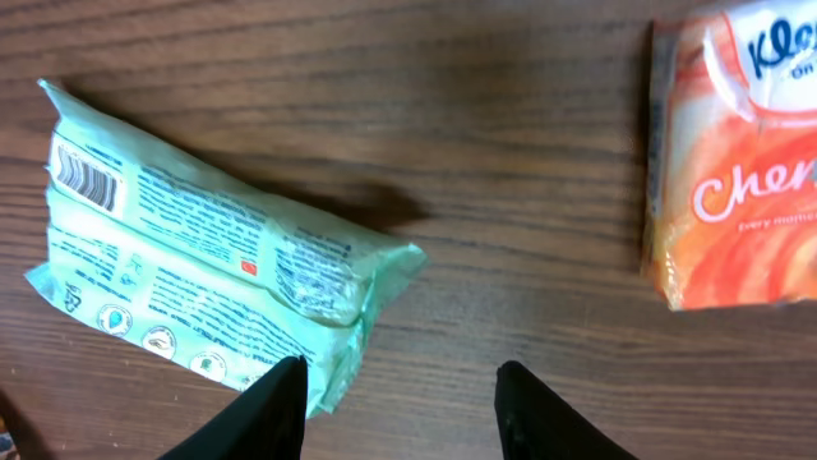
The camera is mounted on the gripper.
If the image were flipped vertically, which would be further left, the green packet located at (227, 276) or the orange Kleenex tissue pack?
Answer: the green packet
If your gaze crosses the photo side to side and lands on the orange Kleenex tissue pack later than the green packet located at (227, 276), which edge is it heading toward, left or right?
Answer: right
